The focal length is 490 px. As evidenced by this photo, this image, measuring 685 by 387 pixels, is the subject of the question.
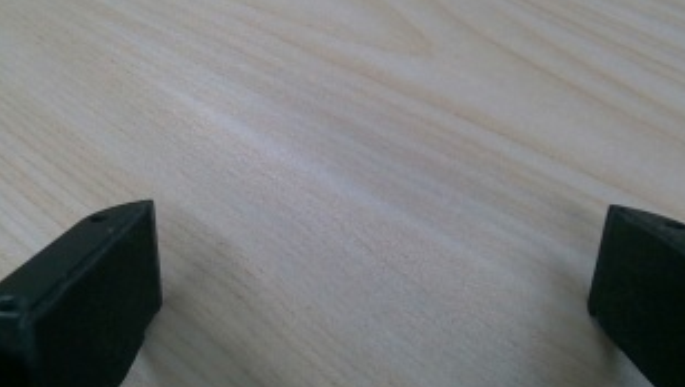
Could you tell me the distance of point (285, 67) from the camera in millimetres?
129

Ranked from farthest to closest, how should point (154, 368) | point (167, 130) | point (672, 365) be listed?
point (167, 130)
point (154, 368)
point (672, 365)

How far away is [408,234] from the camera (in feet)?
0.356

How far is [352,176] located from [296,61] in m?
0.038

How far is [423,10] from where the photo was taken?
0.460ft

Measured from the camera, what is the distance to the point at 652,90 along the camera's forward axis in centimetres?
12.9

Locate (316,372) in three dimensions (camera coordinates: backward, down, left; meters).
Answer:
(-0.095, 0.035, 0.005)

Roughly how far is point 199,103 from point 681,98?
126 millimetres

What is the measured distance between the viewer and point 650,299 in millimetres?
74

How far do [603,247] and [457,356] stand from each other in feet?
0.113

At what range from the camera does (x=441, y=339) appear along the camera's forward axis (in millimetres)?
99

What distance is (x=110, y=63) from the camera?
12.8 cm

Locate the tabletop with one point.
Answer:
[356, 121]

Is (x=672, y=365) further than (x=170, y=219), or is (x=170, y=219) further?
(x=170, y=219)

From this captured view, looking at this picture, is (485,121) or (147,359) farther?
(485,121)

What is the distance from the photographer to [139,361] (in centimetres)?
9.5

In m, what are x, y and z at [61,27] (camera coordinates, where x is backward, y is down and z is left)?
(-0.133, -0.047, 0.080)
